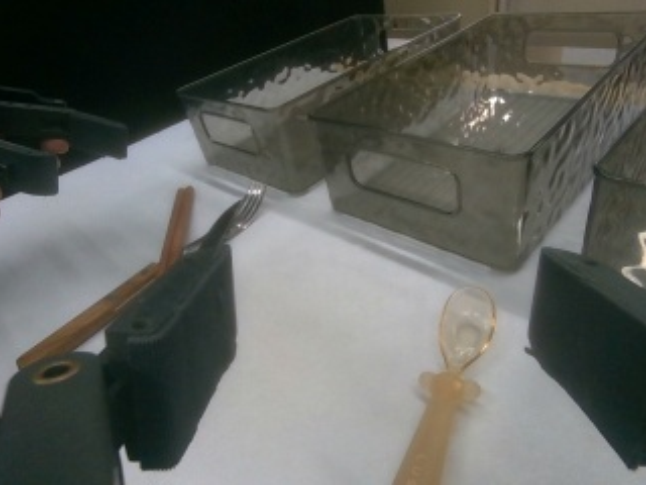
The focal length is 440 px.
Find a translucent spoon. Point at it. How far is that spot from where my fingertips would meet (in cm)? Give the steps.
Where the fingertips would meet: pixel (377, 268), depth ≈ 11.2 cm
Translucent spoon: pixel (467, 328), depth ≈ 23.0 cm
Forward = object depth - fingertip depth = 23.0 - 11.2 = 11.8 cm
Right of the fingertips ≈ 5.6 cm
Down from the fingertips ≈ 3.8 cm
Distance = sqrt(forward^2 + right^2 + down^2) = sqrt(11.8^2 + 5.6^2 + 3.8^2) = 13.6 cm
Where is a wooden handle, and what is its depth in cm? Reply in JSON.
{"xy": [79, 328], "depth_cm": 26.7}
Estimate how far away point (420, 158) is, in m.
0.248
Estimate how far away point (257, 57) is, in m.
0.462
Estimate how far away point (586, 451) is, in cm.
17.2
